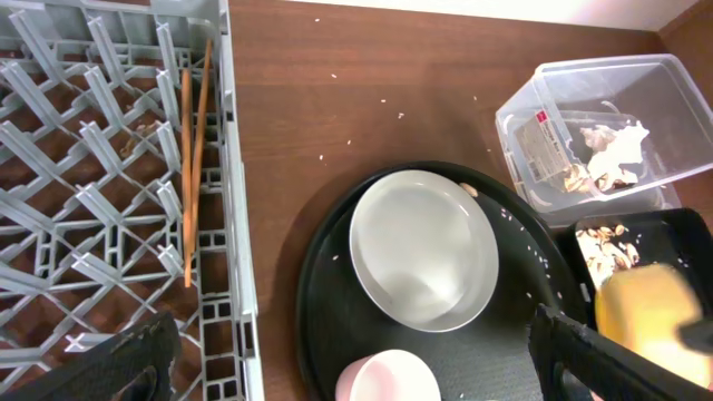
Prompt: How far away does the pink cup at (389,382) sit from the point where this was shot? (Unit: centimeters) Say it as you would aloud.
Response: Twenty-eight centimetres.

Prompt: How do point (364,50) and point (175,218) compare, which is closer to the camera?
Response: Point (175,218).

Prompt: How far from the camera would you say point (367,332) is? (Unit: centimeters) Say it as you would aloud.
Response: Thirty-eight centimetres.

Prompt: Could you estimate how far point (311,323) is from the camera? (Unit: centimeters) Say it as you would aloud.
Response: Thirty-seven centimetres.

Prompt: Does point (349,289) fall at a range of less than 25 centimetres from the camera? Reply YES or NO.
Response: NO.

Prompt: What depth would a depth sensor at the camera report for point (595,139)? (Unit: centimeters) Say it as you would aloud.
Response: Fifty-six centimetres.

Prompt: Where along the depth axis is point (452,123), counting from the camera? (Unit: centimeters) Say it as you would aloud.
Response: Fifty-three centimetres.

